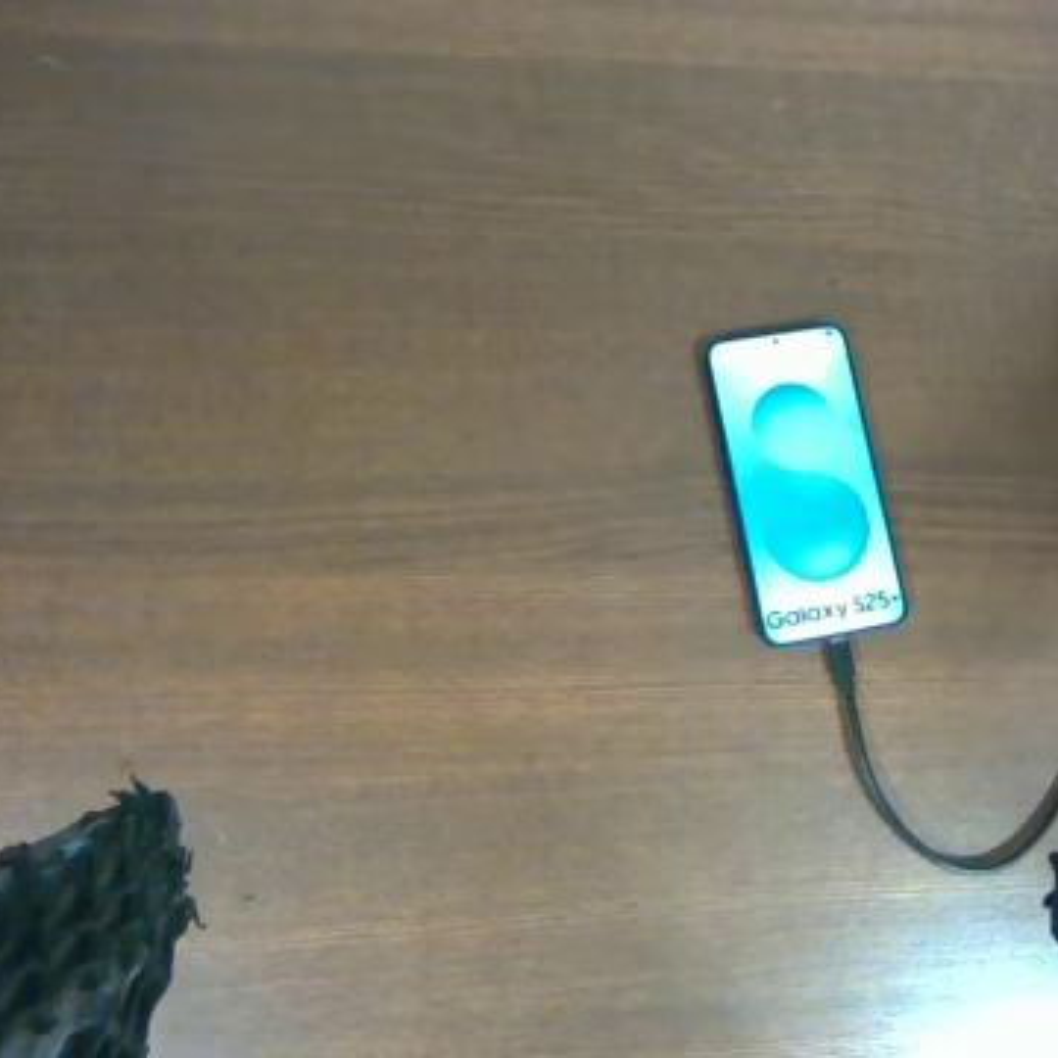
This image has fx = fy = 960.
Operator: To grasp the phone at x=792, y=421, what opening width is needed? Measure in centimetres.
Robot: 7.7 centimetres
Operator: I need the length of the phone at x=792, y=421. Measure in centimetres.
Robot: 16.0 centimetres
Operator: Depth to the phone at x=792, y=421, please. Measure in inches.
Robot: 19.3 inches
